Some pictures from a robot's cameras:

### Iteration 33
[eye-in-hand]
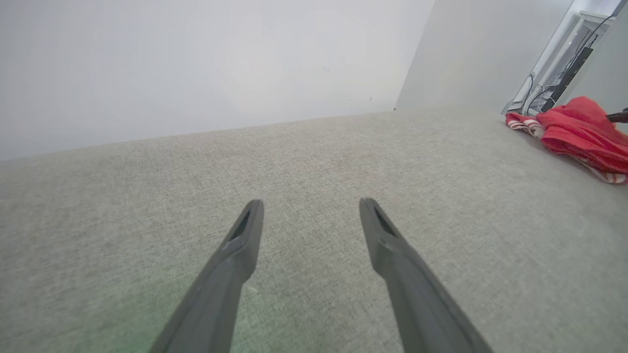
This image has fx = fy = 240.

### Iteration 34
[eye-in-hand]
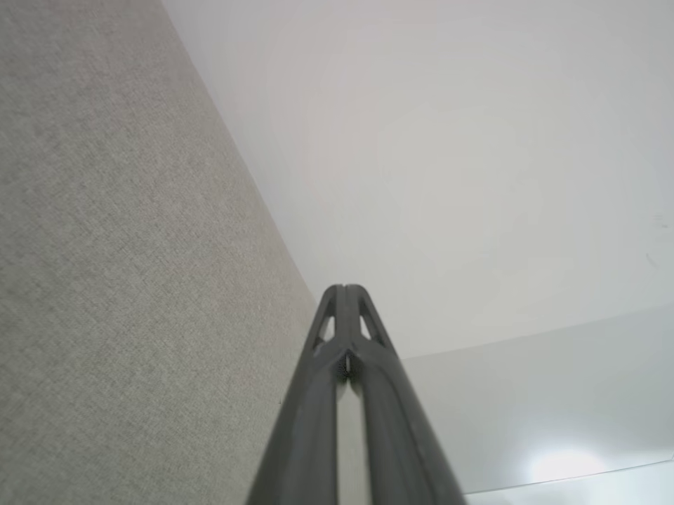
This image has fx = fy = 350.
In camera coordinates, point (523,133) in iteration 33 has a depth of 36 cm.
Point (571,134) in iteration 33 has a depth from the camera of 31 cm.
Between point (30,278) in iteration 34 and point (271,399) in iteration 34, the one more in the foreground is point (30,278) in iteration 34.
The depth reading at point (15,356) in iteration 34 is 13 cm.
